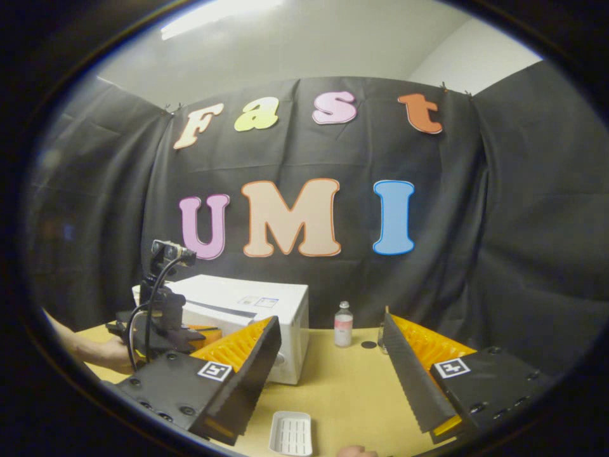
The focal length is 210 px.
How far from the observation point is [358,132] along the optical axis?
0.711m

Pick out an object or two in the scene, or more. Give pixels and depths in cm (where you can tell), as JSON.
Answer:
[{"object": "microwave", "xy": [266, 304], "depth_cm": 45.3}, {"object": "small clear bottle", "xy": [342, 324]}, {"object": "white ribbed tray", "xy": [292, 433]}, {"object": "table", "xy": [342, 387]}]

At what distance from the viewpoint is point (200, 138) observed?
0.838 meters

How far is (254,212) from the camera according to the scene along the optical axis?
2.513 feet

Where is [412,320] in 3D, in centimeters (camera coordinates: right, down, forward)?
(43.9, 44.4, 68.1)

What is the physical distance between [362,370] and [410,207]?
0.658 meters

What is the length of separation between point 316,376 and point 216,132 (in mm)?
1170

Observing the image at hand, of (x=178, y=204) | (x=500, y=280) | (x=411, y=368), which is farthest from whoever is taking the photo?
(x=178, y=204)

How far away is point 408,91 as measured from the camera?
671mm

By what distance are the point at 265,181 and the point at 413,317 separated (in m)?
0.871

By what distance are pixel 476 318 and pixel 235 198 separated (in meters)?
1.167

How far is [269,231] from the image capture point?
2.492ft

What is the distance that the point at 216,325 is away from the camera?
1.223ft

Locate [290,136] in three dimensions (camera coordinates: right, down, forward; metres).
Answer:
(-0.067, -0.430, 0.758)

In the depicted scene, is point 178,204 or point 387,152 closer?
point 387,152

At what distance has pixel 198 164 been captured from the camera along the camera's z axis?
2.709 ft

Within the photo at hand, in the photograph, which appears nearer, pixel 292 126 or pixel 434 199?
pixel 434 199

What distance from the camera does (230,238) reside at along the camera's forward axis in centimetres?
78.1
